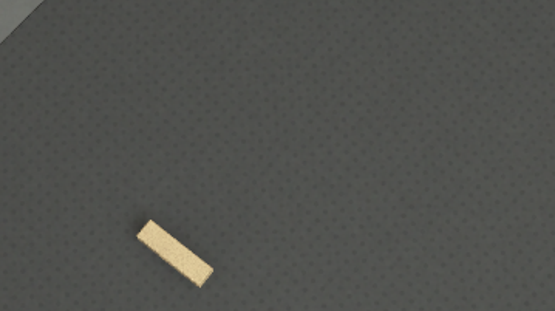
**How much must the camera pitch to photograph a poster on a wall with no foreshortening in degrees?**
73 degrees

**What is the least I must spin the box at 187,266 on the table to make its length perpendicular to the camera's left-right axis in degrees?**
56 degrees

